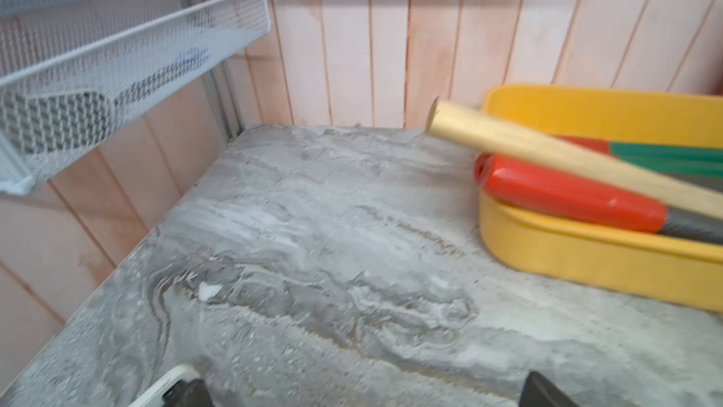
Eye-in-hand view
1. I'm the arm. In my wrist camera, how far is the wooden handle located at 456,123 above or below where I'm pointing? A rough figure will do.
up 4 cm
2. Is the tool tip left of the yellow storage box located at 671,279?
yes
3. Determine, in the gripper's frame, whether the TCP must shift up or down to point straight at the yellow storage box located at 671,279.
down
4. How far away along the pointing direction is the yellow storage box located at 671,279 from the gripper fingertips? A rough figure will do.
~12 cm
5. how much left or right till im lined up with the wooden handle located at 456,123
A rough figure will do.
right 6 cm
